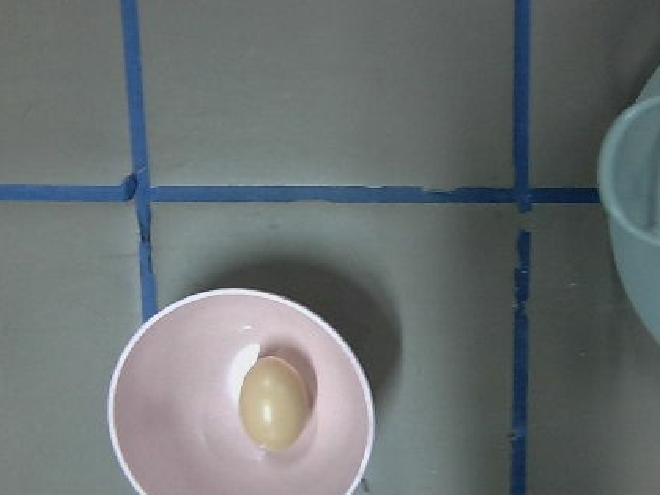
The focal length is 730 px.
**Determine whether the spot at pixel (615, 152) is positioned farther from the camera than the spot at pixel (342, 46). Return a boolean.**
false

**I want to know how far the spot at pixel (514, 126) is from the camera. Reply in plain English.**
The spot at pixel (514, 126) has a depth from the camera of 0.450 meters.

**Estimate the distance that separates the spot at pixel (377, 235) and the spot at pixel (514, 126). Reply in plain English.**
Measured in 3D, the distance from the spot at pixel (377, 235) to the spot at pixel (514, 126) is 0.109 meters.

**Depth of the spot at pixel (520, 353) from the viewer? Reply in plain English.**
The spot at pixel (520, 353) is at a depth of 0.465 meters.

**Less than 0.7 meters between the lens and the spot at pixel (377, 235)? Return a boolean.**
true

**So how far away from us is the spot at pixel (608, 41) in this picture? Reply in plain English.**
The camera depth at the spot at pixel (608, 41) is 0.439 meters.

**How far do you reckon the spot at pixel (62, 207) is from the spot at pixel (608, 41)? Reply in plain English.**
The Euclidean distance from the spot at pixel (62, 207) to the spot at pixel (608, 41) measures 0.357 meters.

